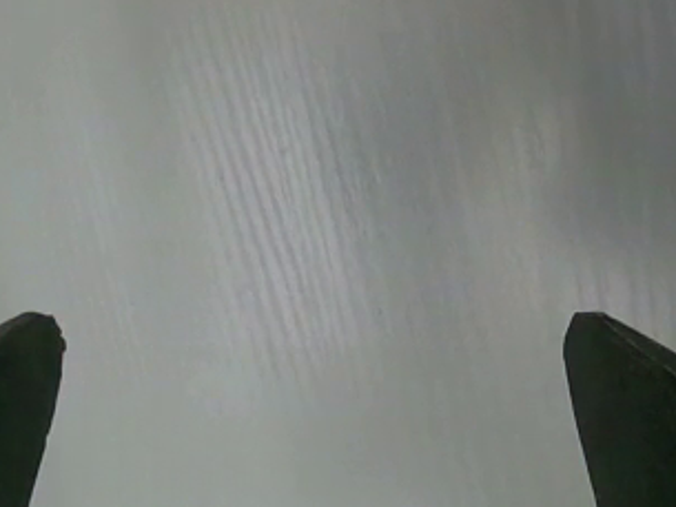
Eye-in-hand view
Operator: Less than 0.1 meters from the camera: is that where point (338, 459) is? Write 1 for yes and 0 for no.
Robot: 0
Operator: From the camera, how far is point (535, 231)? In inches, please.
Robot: roughly 7.7 inches
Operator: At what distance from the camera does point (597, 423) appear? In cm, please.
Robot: roughly 13.5 centimeters
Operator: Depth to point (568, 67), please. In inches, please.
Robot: roughly 7.1 inches
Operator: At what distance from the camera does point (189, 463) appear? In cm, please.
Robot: roughly 26.3 centimeters
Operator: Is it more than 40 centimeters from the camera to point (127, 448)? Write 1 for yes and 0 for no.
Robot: 0
